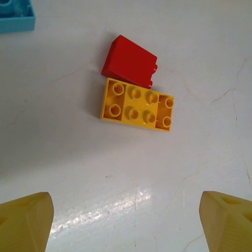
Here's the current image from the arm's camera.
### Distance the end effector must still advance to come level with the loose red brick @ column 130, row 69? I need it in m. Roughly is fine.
0.10 m along the approach axis.

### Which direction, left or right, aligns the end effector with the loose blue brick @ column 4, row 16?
Easy: left.

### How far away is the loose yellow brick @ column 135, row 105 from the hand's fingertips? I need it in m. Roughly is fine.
0.09 m.

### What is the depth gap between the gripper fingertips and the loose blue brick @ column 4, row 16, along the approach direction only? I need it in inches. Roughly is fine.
Something like 3 in.

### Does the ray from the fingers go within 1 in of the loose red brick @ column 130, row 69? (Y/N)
N

